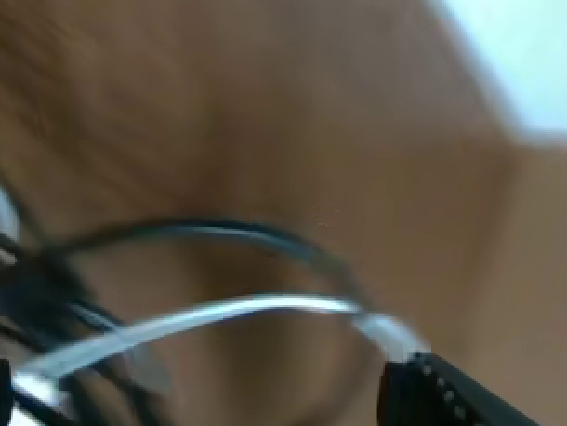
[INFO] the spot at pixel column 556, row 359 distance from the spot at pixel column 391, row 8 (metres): 0.546
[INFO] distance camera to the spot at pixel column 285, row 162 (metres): 0.508
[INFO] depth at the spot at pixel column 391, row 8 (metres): 0.597
